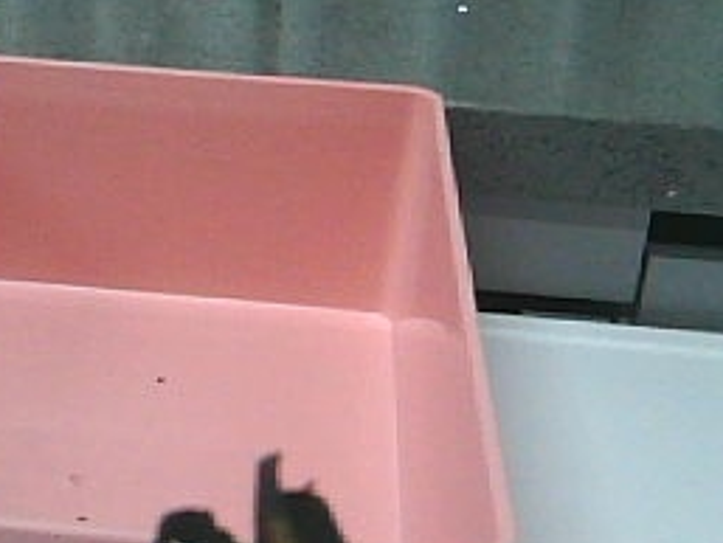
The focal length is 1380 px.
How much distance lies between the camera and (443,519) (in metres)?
0.367

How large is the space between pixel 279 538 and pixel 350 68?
1.696ft

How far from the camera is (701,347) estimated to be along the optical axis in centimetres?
60.4

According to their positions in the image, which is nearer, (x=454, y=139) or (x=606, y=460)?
(x=606, y=460)

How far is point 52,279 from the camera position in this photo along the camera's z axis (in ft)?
1.926

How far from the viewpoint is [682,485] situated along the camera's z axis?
505 mm

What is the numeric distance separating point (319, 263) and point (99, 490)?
0.164m

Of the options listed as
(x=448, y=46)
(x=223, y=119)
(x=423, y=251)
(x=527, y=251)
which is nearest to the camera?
(x=423, y=251)

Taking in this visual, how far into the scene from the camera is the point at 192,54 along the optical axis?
0.613m

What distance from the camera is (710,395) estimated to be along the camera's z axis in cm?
56.7

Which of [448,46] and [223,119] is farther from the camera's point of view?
[448,46]

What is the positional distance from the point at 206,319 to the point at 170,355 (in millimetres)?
35

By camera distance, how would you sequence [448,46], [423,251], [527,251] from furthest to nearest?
[448,46], [527,251], [423,251]

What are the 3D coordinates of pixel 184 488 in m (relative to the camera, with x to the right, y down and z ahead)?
(-0.060, 0.073, 0.465)

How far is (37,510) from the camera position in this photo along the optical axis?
0.444 meters

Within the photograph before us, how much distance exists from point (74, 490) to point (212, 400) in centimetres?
7.7

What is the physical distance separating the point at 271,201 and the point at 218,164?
0.089 feet

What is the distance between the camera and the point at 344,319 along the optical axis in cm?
58.8

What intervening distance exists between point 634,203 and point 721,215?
0.035 metres

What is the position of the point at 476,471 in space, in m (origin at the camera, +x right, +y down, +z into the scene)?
(0.026, 0.045, 0.317)

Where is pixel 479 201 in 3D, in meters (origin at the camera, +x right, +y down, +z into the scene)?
(0.050, -0.030, 0.598)

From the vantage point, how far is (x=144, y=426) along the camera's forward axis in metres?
0.496
